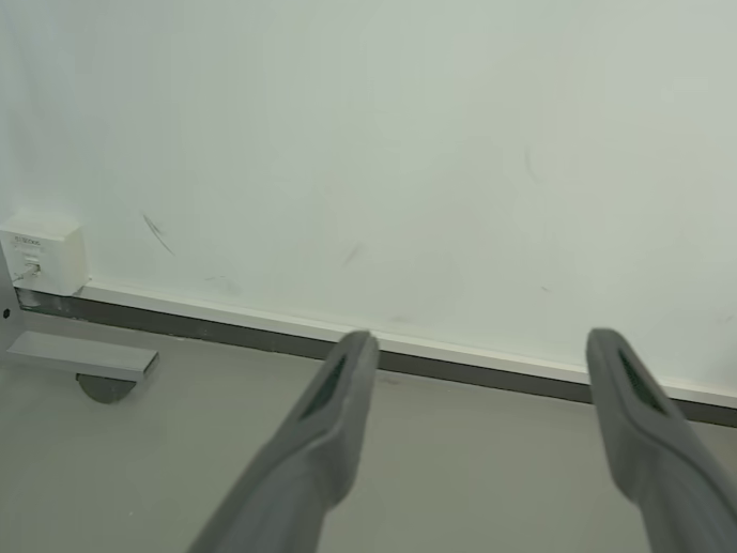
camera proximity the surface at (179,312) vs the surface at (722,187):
the surface at (722,187)
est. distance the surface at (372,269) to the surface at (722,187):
482 mm
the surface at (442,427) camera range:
748 mm
